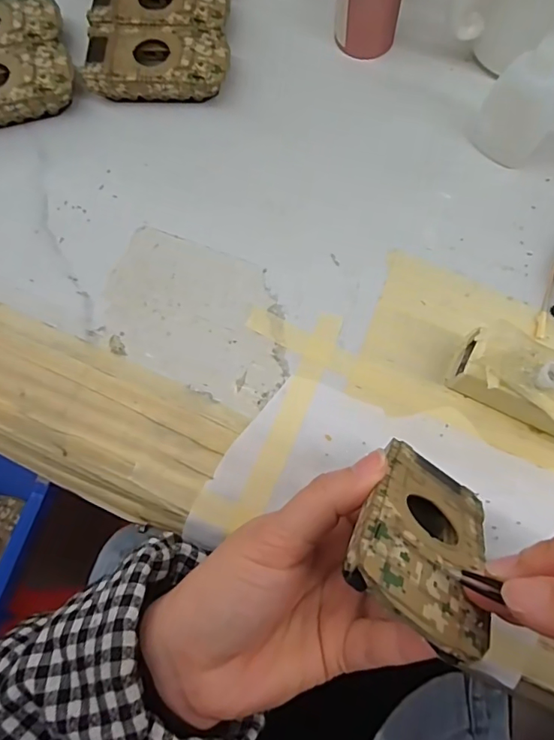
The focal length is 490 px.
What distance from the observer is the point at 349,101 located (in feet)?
1.150

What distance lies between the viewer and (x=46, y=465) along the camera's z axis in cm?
28.9

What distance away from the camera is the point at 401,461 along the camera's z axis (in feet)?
0.724

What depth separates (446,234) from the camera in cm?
31.1

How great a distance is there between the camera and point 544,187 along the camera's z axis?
0.317m

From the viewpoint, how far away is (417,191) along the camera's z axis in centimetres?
32.1

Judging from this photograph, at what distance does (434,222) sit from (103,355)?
22.6 centimetres

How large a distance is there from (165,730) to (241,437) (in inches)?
5.19

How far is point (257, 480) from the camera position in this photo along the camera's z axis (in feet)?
0.907

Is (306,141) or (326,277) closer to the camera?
(326,277)

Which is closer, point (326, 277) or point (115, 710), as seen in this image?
point (115, 710)

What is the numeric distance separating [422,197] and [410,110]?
7.8cm

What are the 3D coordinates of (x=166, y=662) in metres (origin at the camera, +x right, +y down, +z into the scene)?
(-0.044, 0.118, 0.207)

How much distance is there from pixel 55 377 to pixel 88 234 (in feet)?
0.321

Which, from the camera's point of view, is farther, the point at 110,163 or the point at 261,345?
the point at 110,163

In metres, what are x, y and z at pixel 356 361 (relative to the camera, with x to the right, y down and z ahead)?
(0.047, -0.005, 0.291)

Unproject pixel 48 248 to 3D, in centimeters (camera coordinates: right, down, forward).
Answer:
(-14.8, -8.0, 32.2)

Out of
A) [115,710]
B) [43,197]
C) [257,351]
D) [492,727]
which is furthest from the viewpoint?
[492,727]

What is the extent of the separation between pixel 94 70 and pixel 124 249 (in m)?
0.126

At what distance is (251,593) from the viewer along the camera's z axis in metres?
0.194

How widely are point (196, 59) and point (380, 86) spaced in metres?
0.134

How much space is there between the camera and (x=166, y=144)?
34.2cm

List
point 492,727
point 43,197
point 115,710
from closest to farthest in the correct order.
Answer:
point 115,710 → point 43,197 → point 492,727
